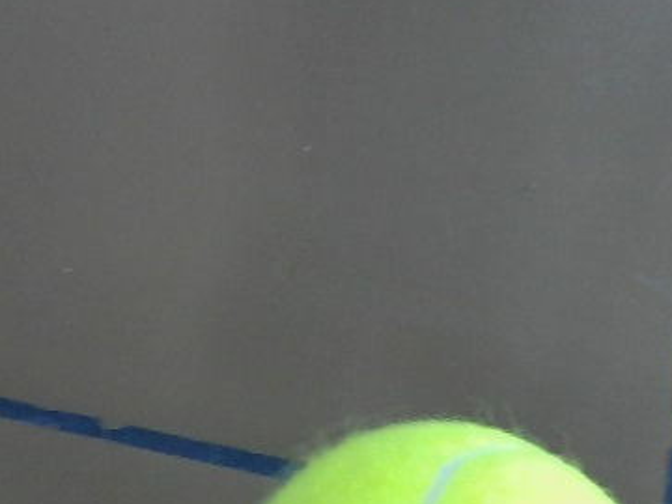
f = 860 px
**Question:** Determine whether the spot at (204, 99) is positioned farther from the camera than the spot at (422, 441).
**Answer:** yes

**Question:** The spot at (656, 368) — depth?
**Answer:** Around 394 mm.

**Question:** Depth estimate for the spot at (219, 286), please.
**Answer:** It's roughly 443 mm from the lens.

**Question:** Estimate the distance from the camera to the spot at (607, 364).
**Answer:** Estimated at 399 mm.

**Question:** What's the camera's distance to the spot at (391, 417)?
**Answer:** It's 419 mm away.

